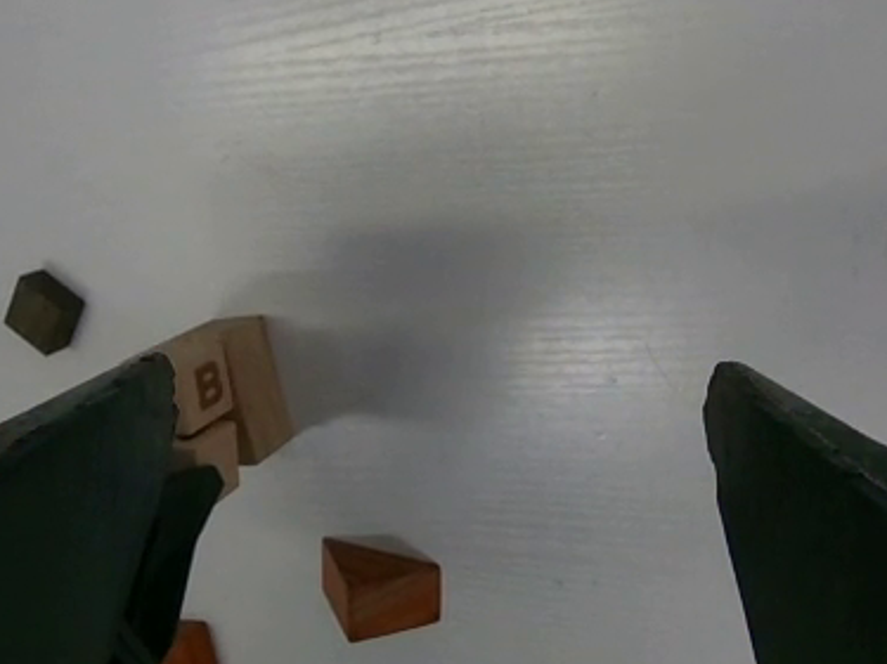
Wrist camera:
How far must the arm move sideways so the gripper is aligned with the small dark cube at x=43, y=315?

Left 20.0 cm.

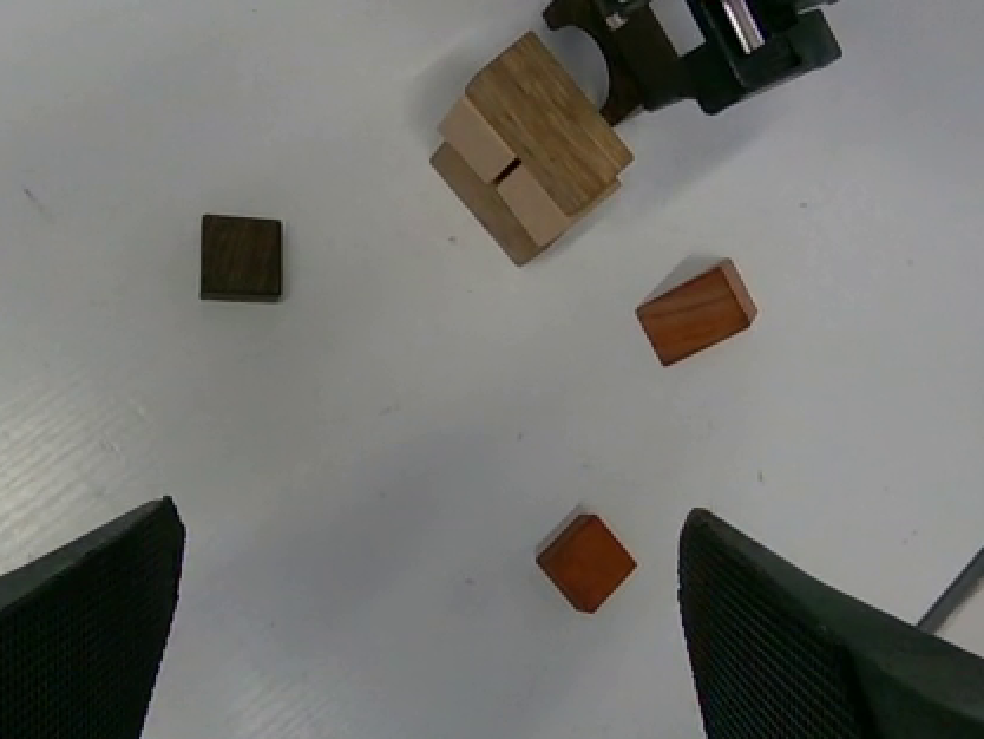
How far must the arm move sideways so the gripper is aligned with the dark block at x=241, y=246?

Left 8.0 cm.

